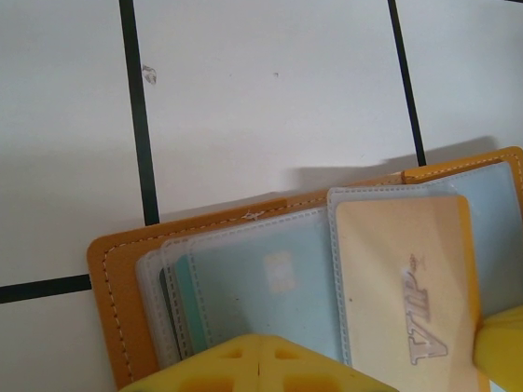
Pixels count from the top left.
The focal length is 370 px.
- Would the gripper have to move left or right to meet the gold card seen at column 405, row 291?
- right
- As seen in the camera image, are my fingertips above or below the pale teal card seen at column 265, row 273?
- below
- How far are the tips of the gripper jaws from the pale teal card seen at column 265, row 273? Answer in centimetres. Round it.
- 2 centimetres
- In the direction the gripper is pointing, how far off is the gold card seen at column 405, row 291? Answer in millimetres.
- 22 millimetres
